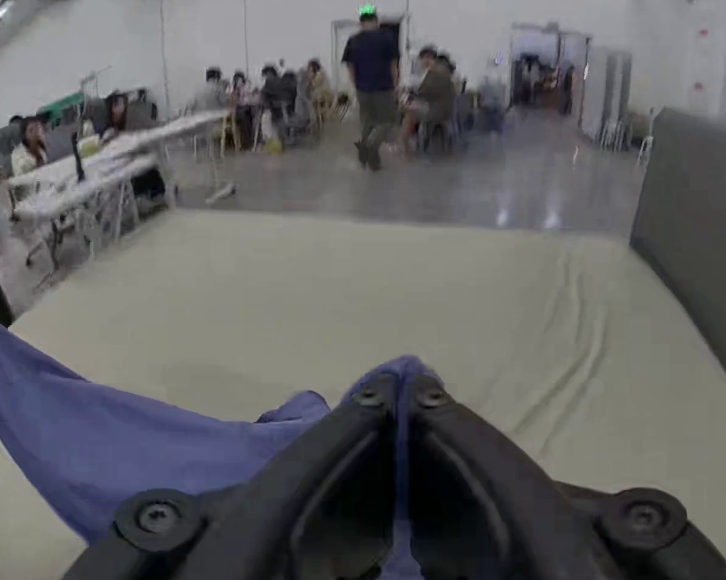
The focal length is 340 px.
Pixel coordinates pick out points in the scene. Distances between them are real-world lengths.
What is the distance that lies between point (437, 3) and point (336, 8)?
1.981m

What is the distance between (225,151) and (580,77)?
6.810m

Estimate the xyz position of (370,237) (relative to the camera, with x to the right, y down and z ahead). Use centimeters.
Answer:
(2.5, -17.9, 115.9)

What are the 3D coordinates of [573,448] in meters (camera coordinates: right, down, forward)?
(0.345, 0.290, 0.483)

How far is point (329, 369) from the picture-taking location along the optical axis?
69.5cm

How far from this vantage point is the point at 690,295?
25.54 inches

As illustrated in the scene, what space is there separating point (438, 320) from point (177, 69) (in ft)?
29.234

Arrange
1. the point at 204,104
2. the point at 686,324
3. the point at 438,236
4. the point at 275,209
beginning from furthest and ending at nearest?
the point at 204,104 > the point at 275,209 > the point at 438,236 > the point at 686,324

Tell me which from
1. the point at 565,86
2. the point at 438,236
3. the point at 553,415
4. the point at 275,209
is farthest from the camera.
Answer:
the point at 565,86

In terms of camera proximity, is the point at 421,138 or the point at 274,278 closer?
the point at 274,278

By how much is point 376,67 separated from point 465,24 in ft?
12.463

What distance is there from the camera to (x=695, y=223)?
24.25 inches

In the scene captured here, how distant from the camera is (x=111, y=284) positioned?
0.947 m

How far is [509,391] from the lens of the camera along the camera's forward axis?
60.5cm

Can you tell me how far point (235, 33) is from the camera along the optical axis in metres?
5.668

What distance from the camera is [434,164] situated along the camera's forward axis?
3.816 metres

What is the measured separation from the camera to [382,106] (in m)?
3.162

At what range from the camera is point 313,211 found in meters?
2.885

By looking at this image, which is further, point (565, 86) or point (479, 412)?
point (565, 86)

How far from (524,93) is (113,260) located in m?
7.131

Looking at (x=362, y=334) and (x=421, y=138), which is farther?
(x=421, y=138)

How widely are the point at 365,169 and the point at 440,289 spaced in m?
3.159

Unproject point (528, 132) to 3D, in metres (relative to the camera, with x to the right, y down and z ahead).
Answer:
(3.050, -2.842, 5.357)
